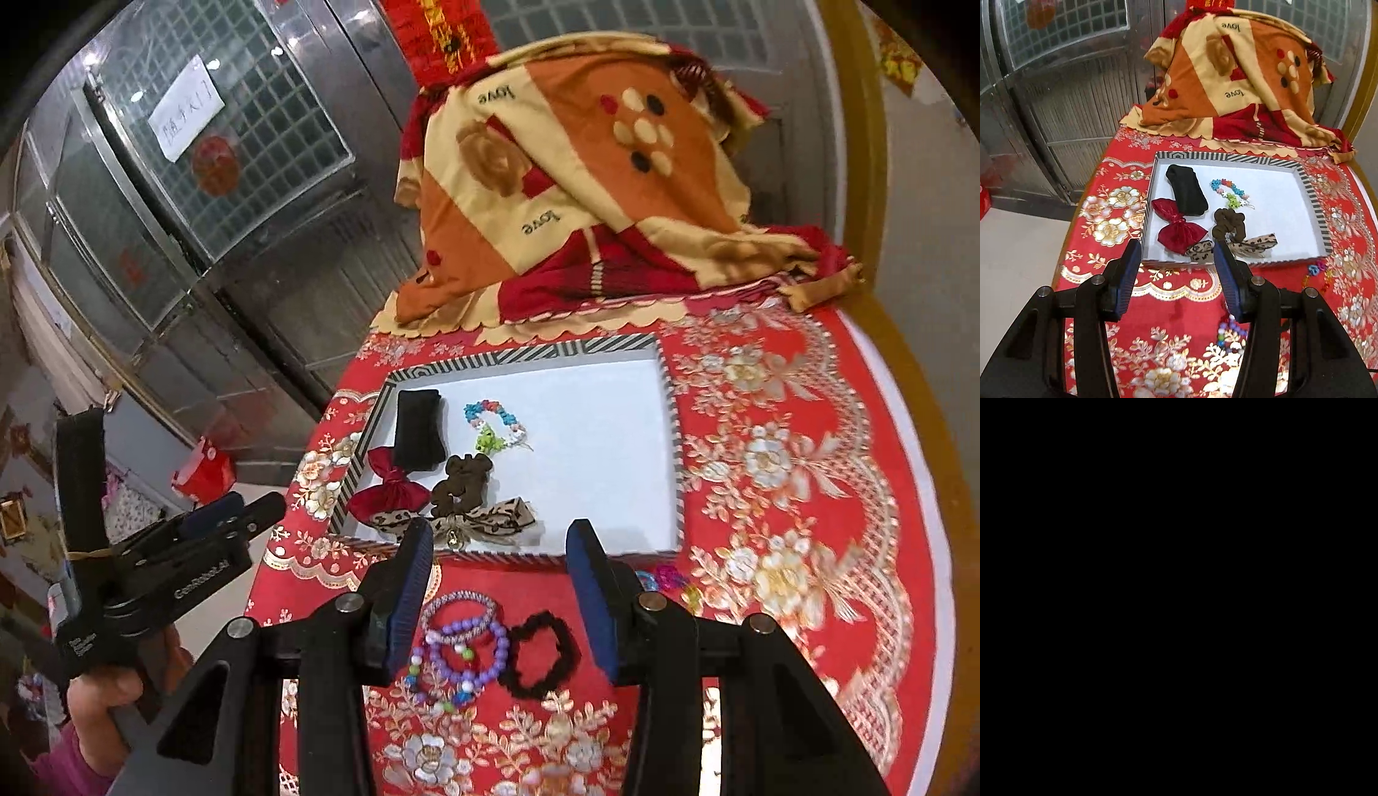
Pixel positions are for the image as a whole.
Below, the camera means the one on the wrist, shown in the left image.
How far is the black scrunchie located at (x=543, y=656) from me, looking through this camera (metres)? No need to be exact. 0.25 metres
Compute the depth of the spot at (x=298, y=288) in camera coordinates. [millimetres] 906 millimetres
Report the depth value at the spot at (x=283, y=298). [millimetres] 946 millimetres
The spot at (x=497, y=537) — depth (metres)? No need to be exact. 0.31 metres
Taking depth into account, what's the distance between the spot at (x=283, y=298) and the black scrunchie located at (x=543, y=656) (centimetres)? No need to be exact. 112 centimetres
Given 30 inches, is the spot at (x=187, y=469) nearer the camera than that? no
